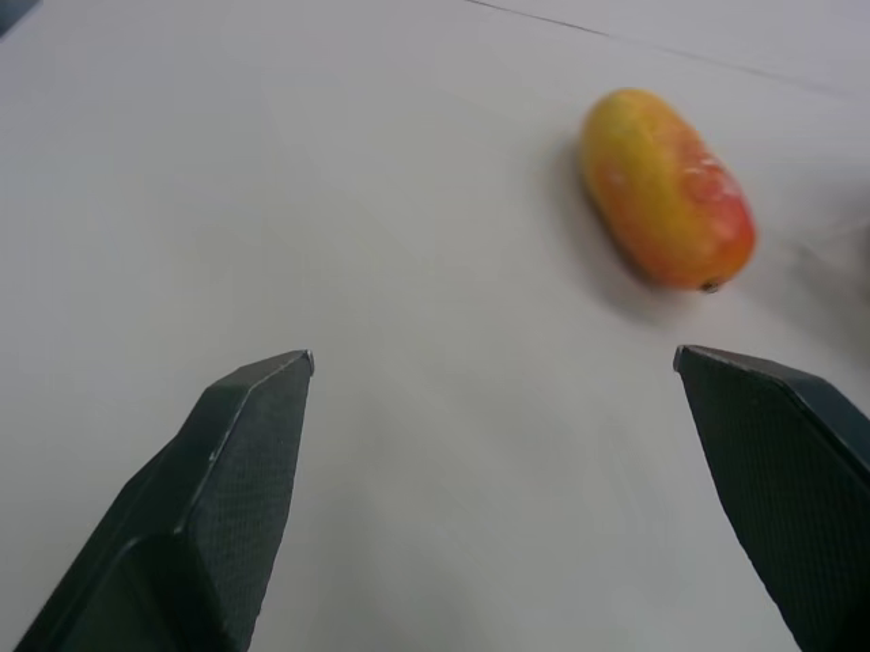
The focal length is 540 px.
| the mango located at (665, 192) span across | 5.2 centimetres. |
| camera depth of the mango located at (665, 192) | 21.4 centimetres. |
